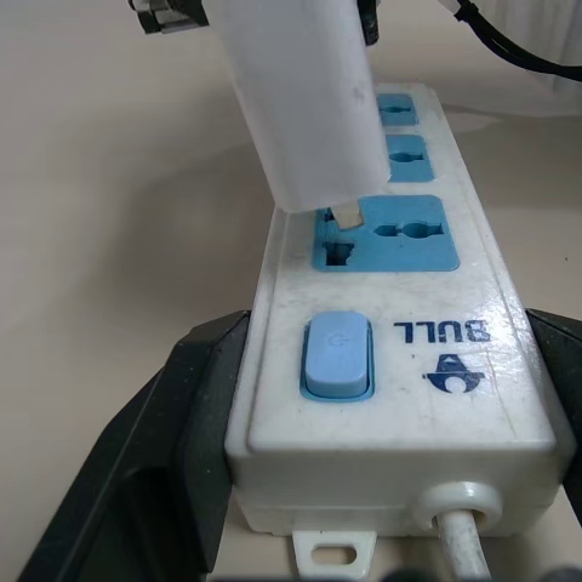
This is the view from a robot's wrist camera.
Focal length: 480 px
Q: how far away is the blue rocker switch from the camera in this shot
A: 3.3 inches.
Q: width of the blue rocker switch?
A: 0.5 inches.
